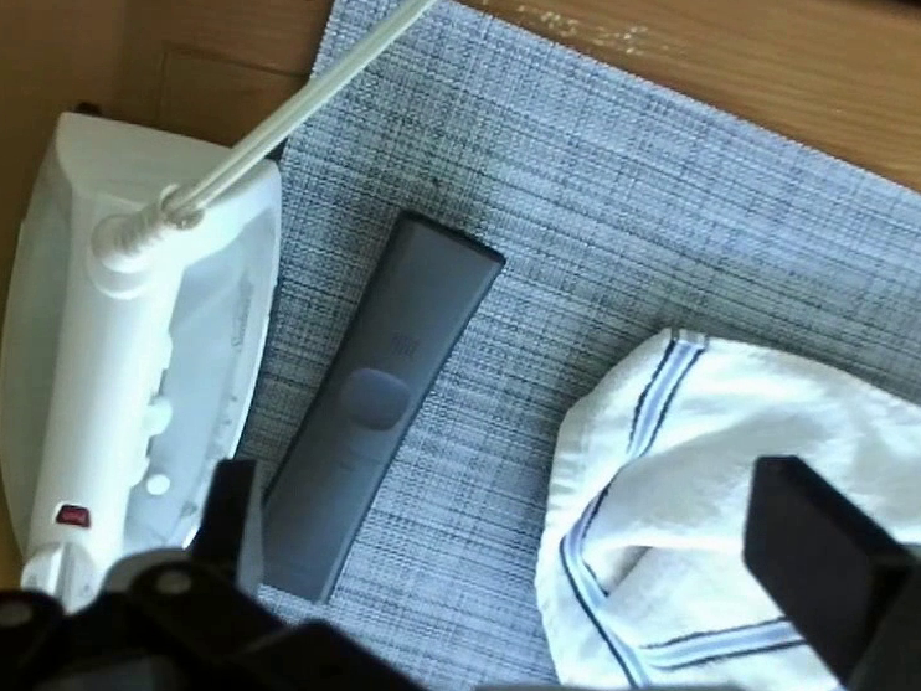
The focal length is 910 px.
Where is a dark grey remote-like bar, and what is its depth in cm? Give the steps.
Location: (380, 406)
Edges: (277, 587), (455, 231)
Apparent span = sqrt((455 - 277)^2 + (587 - 231)^2) = 398 px
True span ≈ 19.0 cm
Depth = focal length * true span / apparent span = 910 * 19.0 / 398 = 43.4 cm
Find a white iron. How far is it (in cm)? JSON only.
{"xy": [93, 367], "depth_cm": 30.1}
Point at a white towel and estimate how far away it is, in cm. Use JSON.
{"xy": [852, 418], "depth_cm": 43.8}
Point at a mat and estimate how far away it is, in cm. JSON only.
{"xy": [503, 133], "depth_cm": 41.5}
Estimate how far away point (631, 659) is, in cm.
47.7
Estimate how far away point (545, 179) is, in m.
0.422
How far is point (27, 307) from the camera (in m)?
0.378
